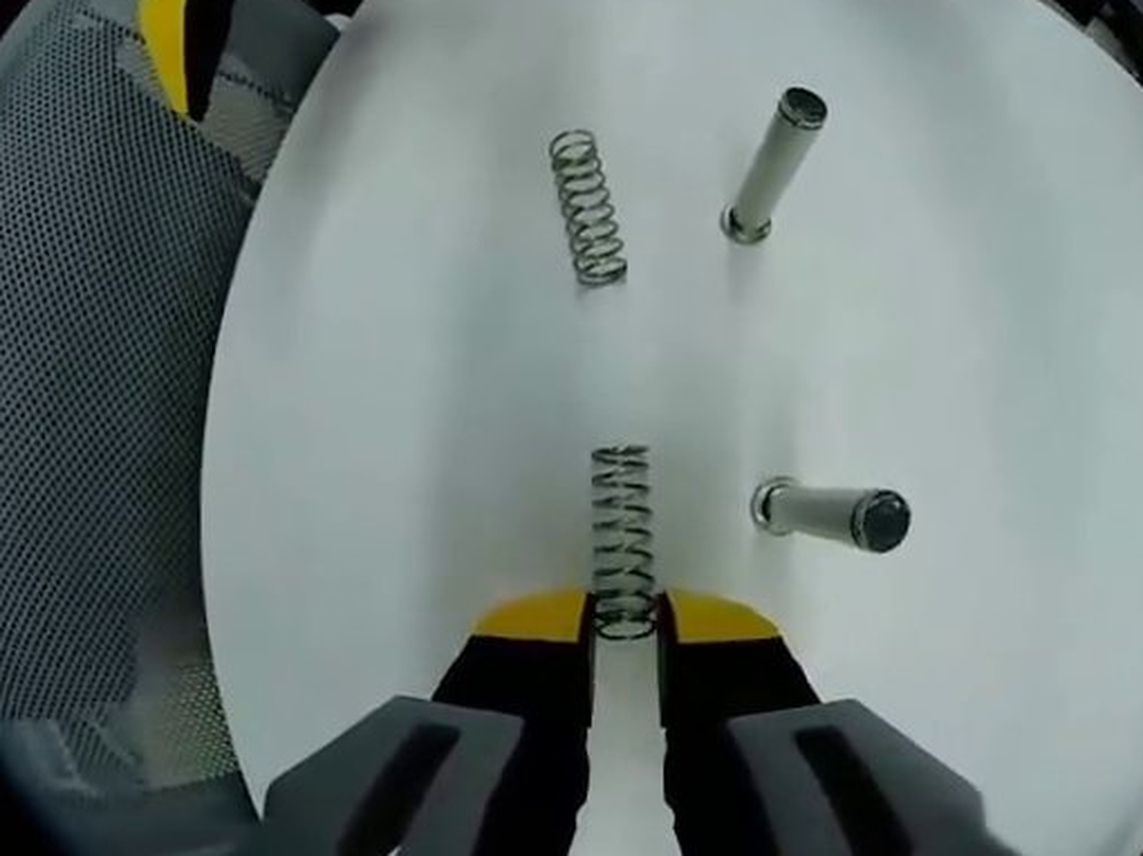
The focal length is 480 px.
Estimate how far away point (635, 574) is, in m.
0.121
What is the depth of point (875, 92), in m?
0.161
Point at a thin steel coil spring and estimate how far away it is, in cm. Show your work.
Location: (619, 518)
Endpoints: (592, 545), (650, 541)
Span in the image = sqrt((650 - 592)^2 + (545 - 541)^2) = 58 px
Real span: about 1.6 cm
Distance = focal length * real span / span in the image = 480 * 1.6 / 58 = 13.2 cm
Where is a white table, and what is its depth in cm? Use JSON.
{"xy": [393, 422], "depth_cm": 13.2}
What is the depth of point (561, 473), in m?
0.129
